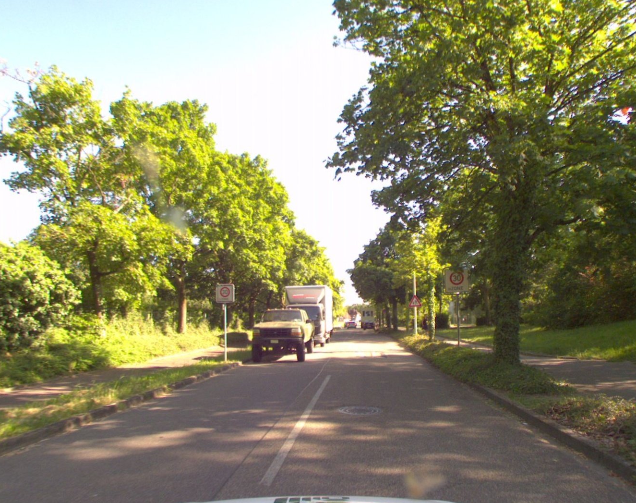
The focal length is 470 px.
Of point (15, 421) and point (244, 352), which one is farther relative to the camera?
point (244, 352)

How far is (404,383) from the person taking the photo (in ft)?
36.3

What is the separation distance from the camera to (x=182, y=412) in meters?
7.81

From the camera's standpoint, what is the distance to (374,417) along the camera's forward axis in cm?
704

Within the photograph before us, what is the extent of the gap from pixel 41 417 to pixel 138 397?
212 centimetres

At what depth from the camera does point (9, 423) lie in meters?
6.32

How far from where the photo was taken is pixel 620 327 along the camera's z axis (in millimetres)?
18276

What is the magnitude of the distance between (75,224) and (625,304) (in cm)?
2235

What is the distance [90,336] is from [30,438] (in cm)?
1071

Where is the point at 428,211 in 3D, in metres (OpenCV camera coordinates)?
(3.28, -1.11, 14.34)

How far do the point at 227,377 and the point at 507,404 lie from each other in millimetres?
7509

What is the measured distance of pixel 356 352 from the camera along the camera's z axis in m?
21.1

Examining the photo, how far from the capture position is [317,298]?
2702cm

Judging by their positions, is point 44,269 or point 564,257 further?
point 564,257

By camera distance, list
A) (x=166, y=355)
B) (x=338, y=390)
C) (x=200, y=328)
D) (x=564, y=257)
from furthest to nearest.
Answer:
(x=200, y=328)
(x=166, y=355)
(x=564, y=257)
(x=338, y=390)

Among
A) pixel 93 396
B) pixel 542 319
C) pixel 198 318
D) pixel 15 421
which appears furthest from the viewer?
pixel 198 318

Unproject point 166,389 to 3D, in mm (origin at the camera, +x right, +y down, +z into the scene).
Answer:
(-3444, 3096, 10142)

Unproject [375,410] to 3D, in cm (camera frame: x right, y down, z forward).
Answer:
(97, 265, 760)

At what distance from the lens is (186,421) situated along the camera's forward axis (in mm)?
6923

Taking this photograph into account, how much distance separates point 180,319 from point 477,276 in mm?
16270

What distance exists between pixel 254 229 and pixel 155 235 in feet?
33.8

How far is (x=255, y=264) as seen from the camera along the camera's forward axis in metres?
25.3
